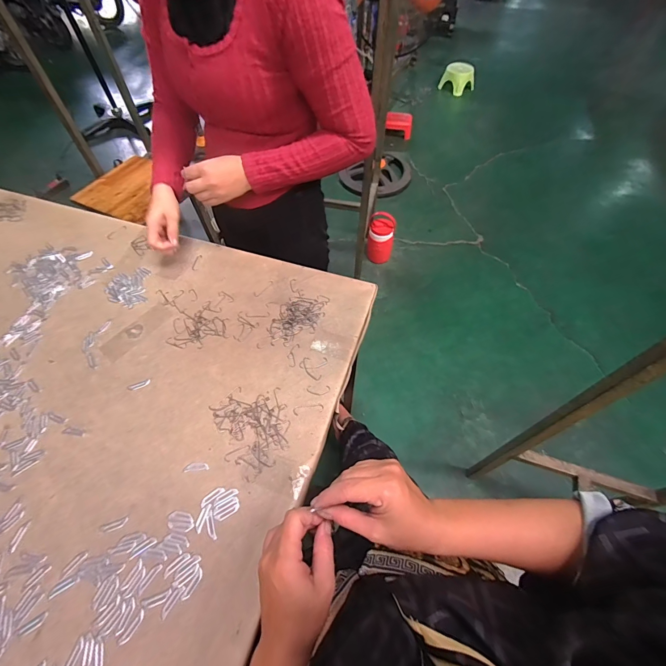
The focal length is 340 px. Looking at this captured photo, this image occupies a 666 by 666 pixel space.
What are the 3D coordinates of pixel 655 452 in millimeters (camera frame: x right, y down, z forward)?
(1274, 472, 1346)

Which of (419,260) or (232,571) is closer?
(232,571)

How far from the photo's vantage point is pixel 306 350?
1.971 ft

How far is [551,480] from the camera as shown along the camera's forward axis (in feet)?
3.92

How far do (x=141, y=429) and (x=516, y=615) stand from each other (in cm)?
51.3

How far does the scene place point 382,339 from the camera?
154.2 cm

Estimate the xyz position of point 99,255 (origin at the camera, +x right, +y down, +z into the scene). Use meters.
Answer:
(-0.504, -0.169, 0.738)

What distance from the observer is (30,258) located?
28.85 inches

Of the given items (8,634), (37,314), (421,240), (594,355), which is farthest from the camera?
(421,240)

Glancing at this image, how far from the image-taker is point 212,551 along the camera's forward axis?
0.44 meters

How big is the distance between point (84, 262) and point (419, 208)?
1786 mm

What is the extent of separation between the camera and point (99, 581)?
42.3 cm

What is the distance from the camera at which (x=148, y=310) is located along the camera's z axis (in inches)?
25.75

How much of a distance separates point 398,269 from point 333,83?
1449 millimetres

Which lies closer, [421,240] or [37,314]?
[37,314]

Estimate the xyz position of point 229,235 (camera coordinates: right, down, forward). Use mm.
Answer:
(-233, -220, 771)

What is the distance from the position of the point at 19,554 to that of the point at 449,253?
1.90 m

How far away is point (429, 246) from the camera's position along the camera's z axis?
6.159 ft

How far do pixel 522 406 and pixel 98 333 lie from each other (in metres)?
1.55

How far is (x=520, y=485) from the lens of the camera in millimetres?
1228

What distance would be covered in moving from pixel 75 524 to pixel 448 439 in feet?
3.93

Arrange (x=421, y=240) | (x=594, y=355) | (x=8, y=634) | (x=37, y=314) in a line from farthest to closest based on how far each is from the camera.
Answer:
(x=421, y=240) > (x=594, y=355) > (x=37, y=314) > (x=8, y=634)

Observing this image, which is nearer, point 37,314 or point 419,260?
point 37,314
